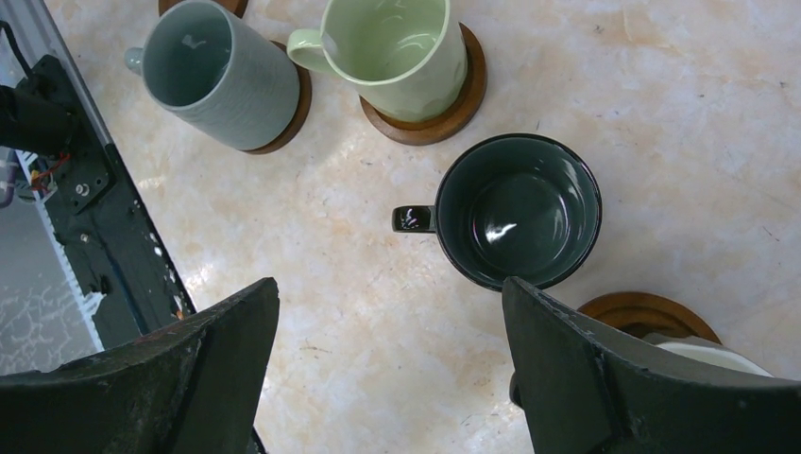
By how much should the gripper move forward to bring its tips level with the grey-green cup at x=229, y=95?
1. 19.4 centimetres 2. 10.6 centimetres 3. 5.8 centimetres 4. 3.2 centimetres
1
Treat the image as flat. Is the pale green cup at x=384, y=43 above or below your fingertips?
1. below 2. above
2
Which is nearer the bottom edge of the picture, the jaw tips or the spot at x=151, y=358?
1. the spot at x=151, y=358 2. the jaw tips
1
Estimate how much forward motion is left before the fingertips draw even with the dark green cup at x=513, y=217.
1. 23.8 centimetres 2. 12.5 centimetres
2
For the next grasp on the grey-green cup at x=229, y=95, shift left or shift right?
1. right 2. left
2
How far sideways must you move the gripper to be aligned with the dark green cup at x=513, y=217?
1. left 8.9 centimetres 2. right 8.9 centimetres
2
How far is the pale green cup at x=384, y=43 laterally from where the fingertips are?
Left 0.8 centimetres.
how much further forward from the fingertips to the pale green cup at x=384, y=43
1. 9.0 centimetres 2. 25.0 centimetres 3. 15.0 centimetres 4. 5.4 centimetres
2
